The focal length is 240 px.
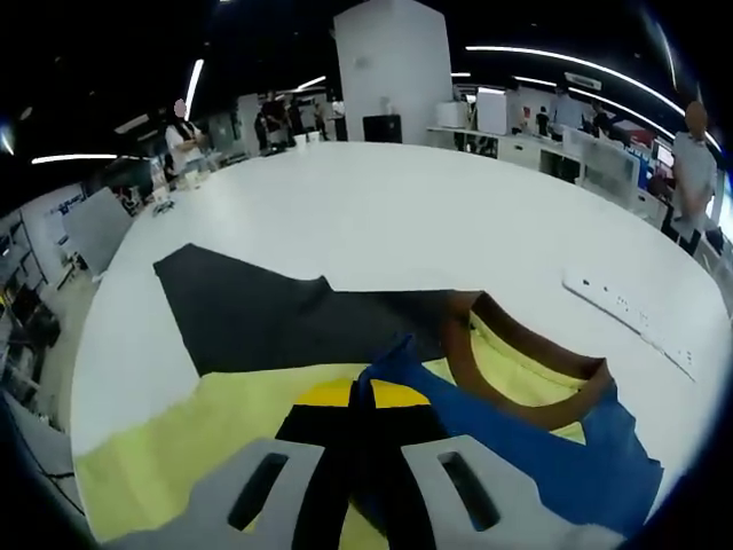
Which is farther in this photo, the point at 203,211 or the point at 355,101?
the point at 355,101

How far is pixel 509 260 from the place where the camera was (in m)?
0.237

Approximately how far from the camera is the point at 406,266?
0.810 ft

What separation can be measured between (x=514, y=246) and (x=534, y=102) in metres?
6.399

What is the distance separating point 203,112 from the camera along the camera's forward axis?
12.568ft

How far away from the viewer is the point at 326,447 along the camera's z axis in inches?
2.41

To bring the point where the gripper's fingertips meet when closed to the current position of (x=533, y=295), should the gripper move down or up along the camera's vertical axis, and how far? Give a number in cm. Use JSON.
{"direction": "up", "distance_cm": 3.6}

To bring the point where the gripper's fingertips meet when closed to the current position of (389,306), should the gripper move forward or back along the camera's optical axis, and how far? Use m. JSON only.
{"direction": "forward", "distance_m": 0.062}

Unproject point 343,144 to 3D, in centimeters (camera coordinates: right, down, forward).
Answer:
(-9.8, -64.8, 107.8)

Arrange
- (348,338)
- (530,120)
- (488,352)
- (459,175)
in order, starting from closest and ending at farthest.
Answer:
(488,352) < (348,338) < (459,175) < (530,120)

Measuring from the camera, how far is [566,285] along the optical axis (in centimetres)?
19.3

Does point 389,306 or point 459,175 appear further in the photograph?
point 459,175

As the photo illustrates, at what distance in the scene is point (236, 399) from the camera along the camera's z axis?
0.134 metres

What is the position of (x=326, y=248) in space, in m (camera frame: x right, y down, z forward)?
(-0.043, -0.033, 0.290)

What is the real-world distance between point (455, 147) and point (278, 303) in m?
3.356

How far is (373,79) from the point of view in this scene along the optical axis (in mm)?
2081

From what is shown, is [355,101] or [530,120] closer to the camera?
[355,101]

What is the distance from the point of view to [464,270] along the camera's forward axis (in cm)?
23.2

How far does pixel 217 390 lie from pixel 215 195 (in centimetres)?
70.3

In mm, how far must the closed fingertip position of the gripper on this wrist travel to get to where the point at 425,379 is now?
33

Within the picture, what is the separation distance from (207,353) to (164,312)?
123 mm

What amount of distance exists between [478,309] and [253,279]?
0.226 meters

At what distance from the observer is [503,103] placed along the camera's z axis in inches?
55.50

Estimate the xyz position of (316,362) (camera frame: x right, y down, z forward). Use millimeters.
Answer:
(-32, 61, 161)

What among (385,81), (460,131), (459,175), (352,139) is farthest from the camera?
(352,139)

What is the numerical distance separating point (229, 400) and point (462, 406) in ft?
0.500

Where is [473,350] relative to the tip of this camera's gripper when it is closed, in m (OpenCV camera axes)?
(0.065, -0.004, 0.021)
